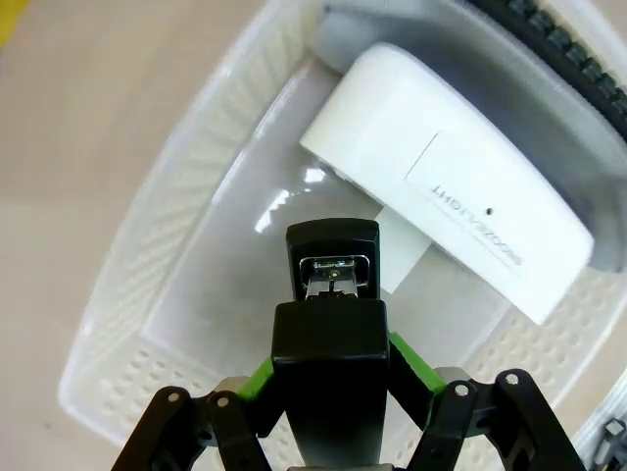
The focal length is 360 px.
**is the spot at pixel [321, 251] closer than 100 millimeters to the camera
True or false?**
False

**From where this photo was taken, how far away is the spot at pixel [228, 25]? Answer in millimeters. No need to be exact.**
170

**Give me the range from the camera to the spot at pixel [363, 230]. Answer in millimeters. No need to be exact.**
125

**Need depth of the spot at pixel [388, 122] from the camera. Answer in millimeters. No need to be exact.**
112

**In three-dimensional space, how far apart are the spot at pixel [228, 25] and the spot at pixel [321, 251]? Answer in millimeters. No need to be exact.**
141

